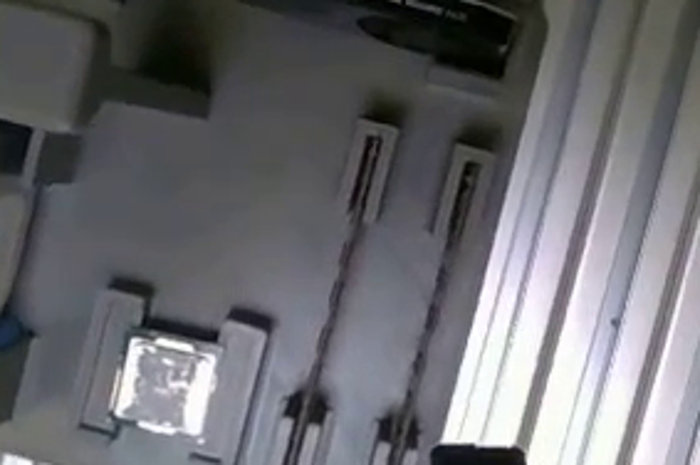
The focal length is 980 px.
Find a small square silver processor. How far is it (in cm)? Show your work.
Position in the image: (164, 392)
Endpoints: (120, 373), (214, 395)
Size in pixels = √((214 − 120)² + (395 − 373)²) = 97 px
Actual size ≈ 3.6 cm
Distance = focal length × actual size / size in pixels = 980 × 3.6 / 97 = 36.4 cm
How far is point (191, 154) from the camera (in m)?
0.367
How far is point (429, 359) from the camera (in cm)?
37.0
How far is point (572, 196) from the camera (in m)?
0.373
